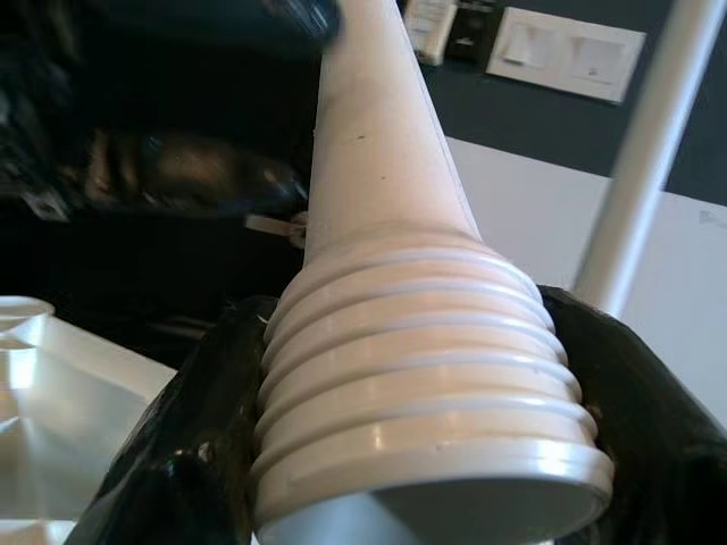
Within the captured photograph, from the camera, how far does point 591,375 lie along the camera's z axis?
0.220 feet

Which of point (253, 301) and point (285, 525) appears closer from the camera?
point (285, 525)

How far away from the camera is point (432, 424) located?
0.176 feet

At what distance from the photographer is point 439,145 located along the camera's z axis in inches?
4.21

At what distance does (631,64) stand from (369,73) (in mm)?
497

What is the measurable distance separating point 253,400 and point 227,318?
1.7 centimetres

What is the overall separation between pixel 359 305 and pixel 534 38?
0.553m

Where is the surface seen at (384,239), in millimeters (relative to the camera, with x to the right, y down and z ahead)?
(3, -4, 70)

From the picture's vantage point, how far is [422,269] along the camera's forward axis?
0.210 feet

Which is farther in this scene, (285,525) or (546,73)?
(546,73)

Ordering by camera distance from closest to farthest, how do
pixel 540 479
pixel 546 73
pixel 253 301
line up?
pixel 540 479 < pixel 253 301 < pixel 546 73

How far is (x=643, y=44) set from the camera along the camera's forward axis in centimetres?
48.6

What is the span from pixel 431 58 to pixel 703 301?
38.8 centimetres

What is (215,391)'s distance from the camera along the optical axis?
0.205 ft

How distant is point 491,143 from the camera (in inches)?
20.28

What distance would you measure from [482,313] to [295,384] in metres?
0.027

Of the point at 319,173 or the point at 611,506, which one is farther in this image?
the point at 319,173

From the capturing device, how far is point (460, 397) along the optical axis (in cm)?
5.5

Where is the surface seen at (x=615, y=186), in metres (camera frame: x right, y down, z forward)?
(0.130, -0.041, 0.236)

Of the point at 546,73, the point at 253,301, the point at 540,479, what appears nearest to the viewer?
the point at 540,479

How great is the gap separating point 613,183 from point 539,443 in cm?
22.2

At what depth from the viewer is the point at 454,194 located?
93mm

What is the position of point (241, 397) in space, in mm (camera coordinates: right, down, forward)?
(-17, 18, 63)
